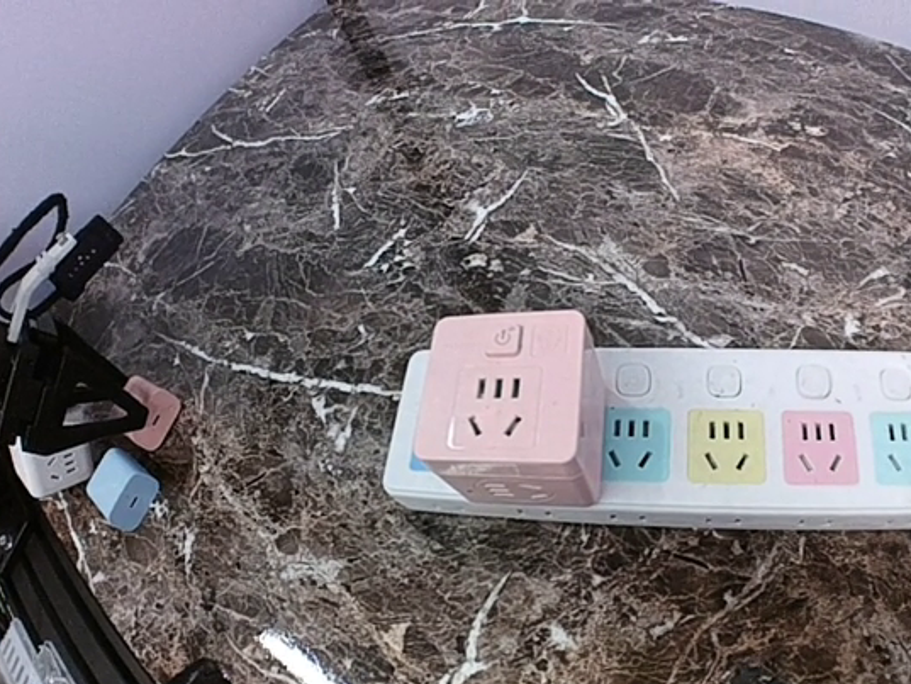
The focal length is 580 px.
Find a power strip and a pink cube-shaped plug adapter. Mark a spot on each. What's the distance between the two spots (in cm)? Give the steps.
Power strip: pixel (725, 440), depth ≈ 23.2 cm
Pink cube-shaped plug adapter: pixel (511, 416), depth ≈ 19.9 cm
Gap in the image plane ≈ 9.4 cm
Depth gap = 23.2 - 19.9 = 3.3 cm
Distance = sqrt(gap in the image plane^2 + depth gap^2) = sqrt(9.4^2 + 3.3^2) = 10.0 cm
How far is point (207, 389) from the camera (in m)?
0.378
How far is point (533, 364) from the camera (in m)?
0.205
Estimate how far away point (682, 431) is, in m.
0.239
